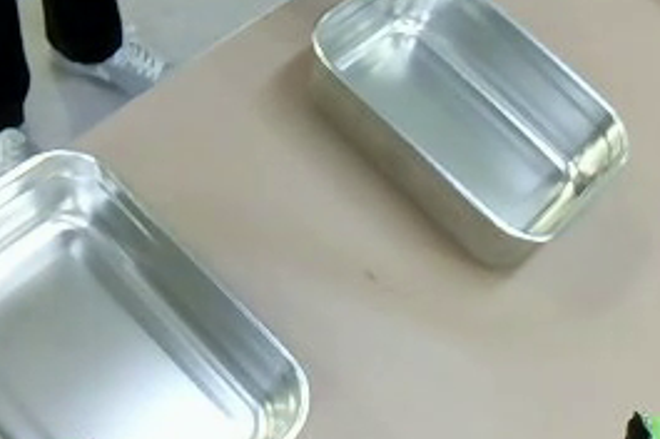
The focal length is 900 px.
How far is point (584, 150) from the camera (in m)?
0.561
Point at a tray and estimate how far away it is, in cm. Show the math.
Pixel: (462, 108)
Edges: (349, 0), (576, 214)
Span in pixels = sqrt((576 - 349)^2 + (214 - 0)^2) = 312 px
Real span: about 18.9 cm
Distance from the camera = focal length * real span / span in pixels = 900 * 18.9 / 312 = 54.5 cm
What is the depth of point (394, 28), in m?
0.587
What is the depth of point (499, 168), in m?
0.563
